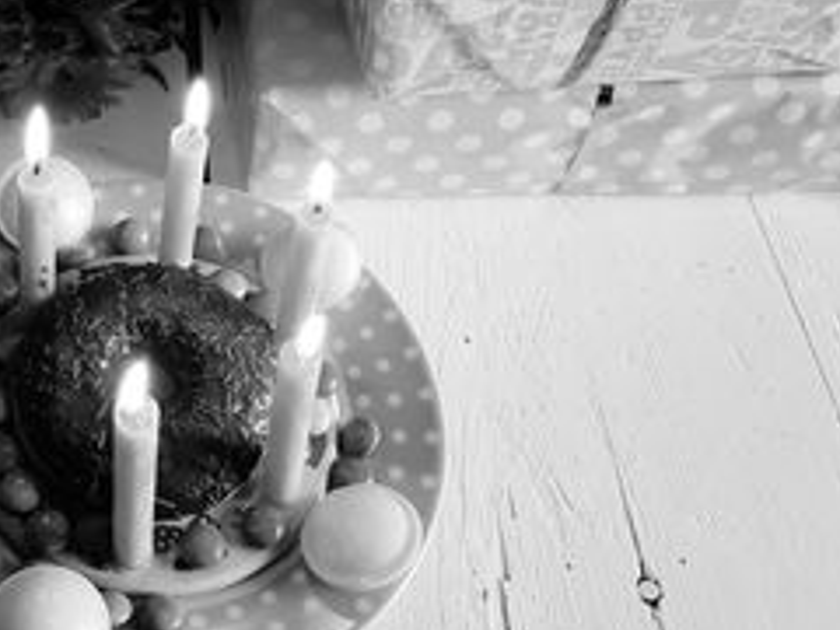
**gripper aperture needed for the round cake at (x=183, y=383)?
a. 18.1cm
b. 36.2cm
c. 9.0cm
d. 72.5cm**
c. 9.0cm

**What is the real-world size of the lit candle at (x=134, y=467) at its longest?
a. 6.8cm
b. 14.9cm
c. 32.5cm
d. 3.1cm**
a. 6.8cm

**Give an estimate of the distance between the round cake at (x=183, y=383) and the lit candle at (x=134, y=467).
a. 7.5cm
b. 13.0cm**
a. 7.5cm

